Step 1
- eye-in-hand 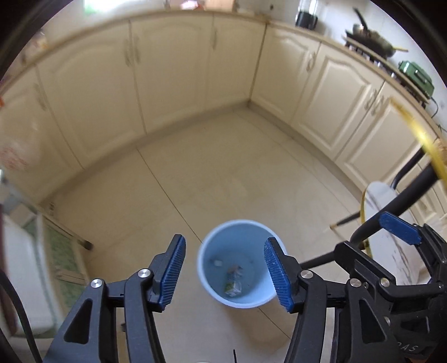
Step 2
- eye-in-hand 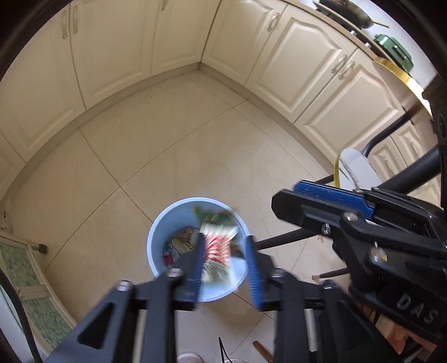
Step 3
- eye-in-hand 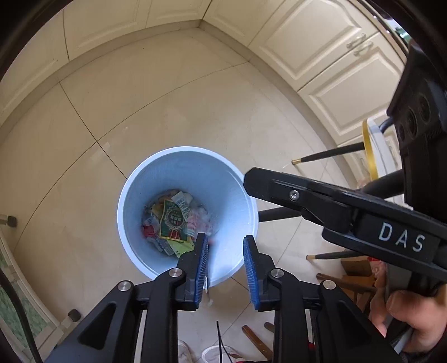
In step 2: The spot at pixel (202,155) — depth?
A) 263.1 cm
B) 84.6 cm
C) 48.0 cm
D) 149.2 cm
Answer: B) 84.6 cm
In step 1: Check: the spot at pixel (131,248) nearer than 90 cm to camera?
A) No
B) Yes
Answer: B) Yes
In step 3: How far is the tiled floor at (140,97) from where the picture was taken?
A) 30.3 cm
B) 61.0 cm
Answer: B) 61.0 cm
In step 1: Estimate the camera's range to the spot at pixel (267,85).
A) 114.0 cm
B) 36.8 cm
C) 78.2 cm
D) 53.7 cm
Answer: A) 114.0 cm
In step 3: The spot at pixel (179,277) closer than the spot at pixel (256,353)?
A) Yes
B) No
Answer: A) Yes
